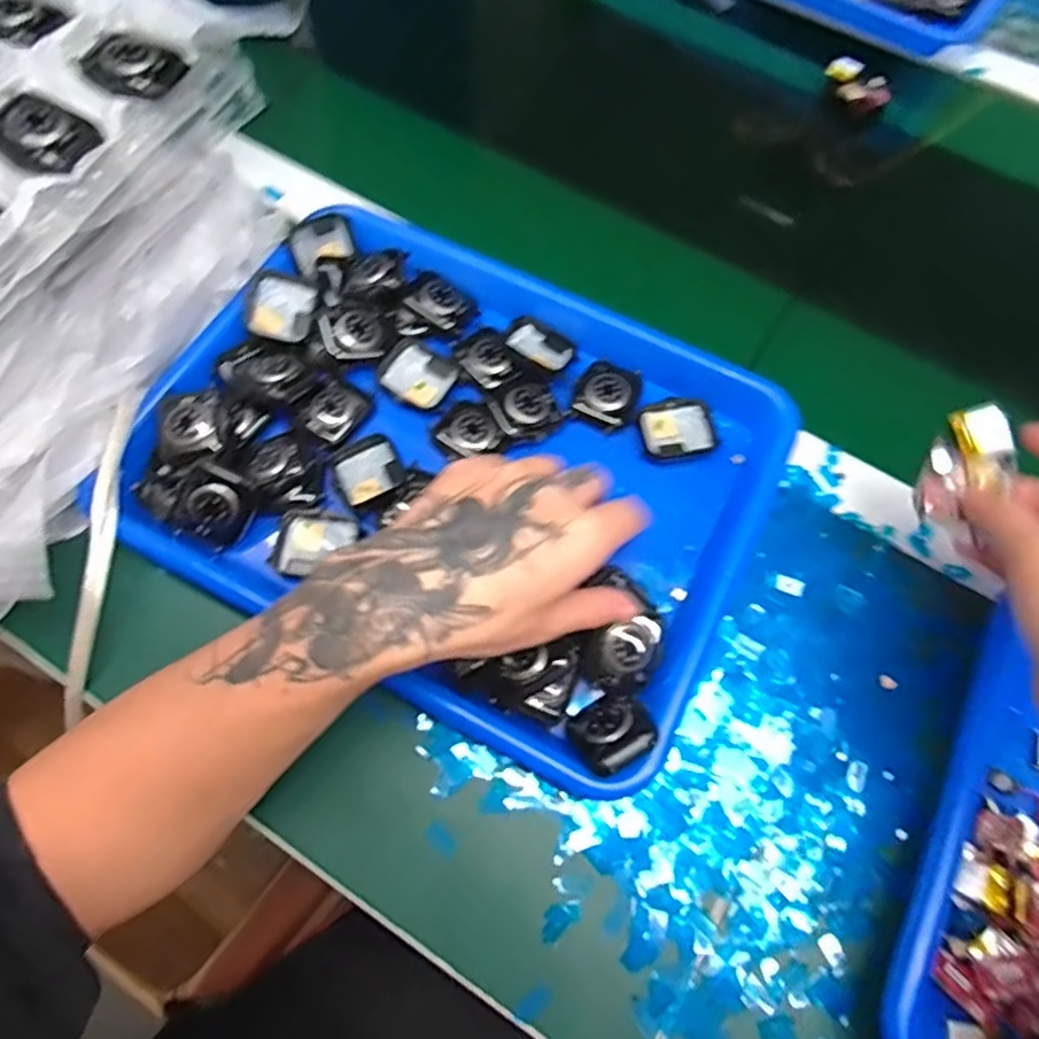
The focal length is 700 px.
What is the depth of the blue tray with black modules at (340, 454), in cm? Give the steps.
Opposite edges: (153, 384), (713, 640)
Physical size ≈ 34.5 cm
Size in the image = √((713 − 153)² + (640 − 384)²) = 616 px
Distance = focal length × physical size ÷ size in the image = 700 × 34.5 ÷ 616 = 39.2 cm
